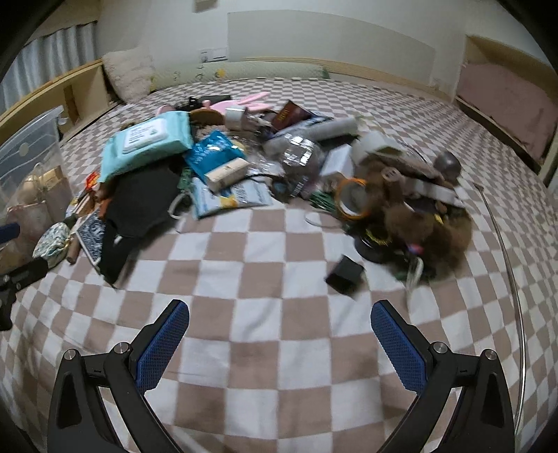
[request] How far is the surface at (286, 288) from where the picture was taken?
[reply] Around 18.1 centimetres.
[request] How far is the small black box at (345, 274) from where the picture was taken?
[reply] Around 17.0 centimetres.
[request] How far is the surface at (287, 357) from where the picture was taken?
[reply] Around 14.1 centimetres.
[request] How far is the surface at (198, 359) from where the picture was taken?
[reply] Around 13.7 centimetres.
